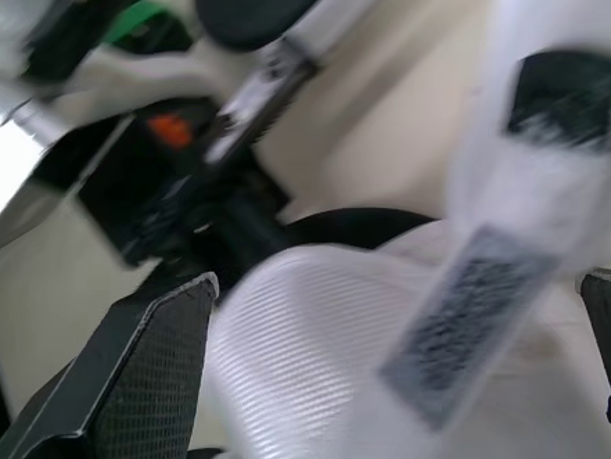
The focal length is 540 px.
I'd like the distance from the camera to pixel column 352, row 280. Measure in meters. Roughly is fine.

0.13 meters.

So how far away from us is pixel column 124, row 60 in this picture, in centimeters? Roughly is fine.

15 centimeters.

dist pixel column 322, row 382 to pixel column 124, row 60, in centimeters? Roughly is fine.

10 centimeters.

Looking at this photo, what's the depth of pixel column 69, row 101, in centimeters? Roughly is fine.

13 centimeters.

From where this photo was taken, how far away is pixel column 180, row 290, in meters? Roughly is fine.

0.09 meters.

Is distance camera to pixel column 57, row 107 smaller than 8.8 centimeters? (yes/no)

No.

